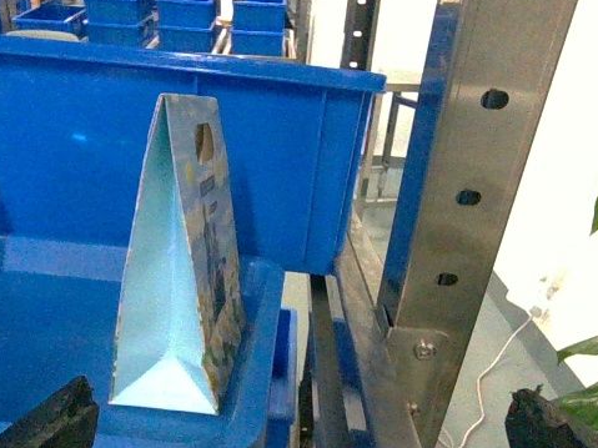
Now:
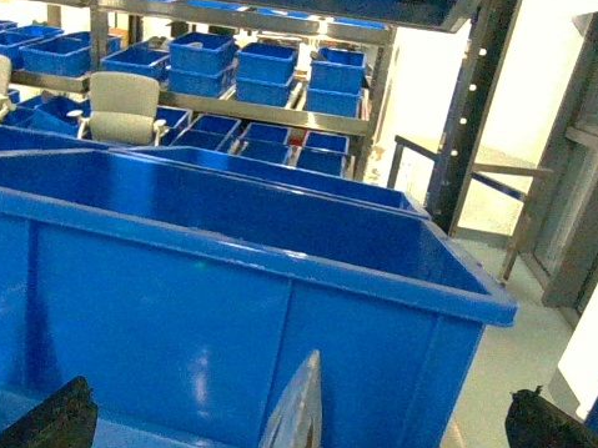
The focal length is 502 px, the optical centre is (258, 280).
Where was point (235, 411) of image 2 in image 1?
hidden
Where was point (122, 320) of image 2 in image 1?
[55, 143]
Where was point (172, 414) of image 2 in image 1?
[113, 230]
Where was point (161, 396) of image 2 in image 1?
[101, 213]
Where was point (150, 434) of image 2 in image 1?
[95, 248]
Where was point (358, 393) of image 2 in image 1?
[269, 179]
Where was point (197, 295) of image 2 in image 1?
[118, 107]
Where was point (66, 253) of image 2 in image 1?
out of view
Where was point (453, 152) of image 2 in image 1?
[356, 32]
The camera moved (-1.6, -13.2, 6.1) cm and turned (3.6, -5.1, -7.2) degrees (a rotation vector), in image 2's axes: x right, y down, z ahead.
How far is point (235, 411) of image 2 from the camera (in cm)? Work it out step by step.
In image 1: hidden, so can't triangulate
Estimated depth ≈ 37.0 cm
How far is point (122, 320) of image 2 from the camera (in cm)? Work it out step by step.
In image 1: (55, 143)
Lens distortion: small
With the camera's turn undone = (55, 143) rotated by (-3.6, 5.1, 7.2) degrees = (124, 159)
Disparity in y = 159 - 320 = -161 px
Pixels from centre = 159 - 280 = -121 px
Depth = (focal length × move down - pixels from centre × move ahead) / disparity = (502 × (-13.2) - (-121) × 6.1) / (-161) = (-6626.4 - (-738.1)) / (-161) = -5888.3 / (-161) = 36.6 cm
